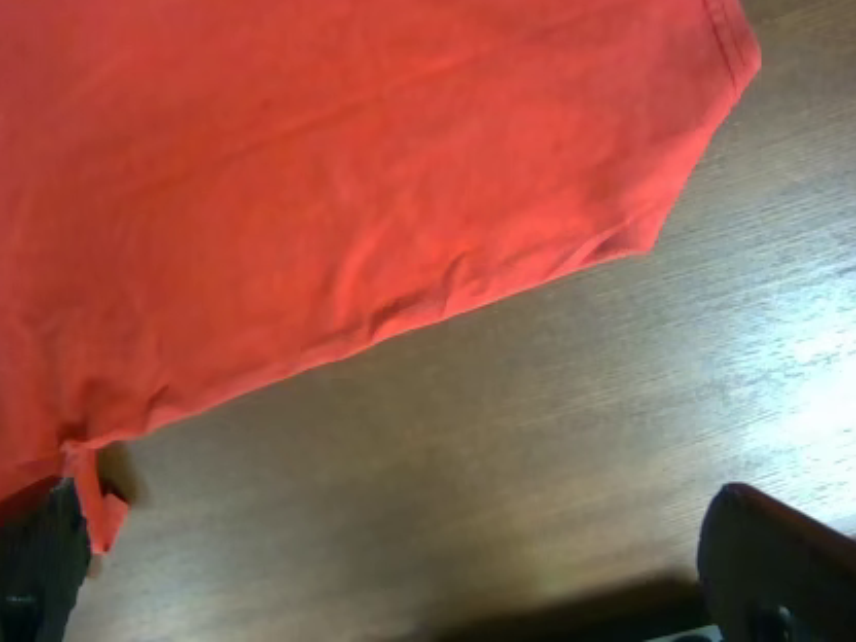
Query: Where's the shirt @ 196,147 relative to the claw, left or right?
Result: left
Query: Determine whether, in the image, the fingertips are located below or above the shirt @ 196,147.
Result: below
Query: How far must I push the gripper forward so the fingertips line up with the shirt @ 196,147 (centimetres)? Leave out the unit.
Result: 27.6
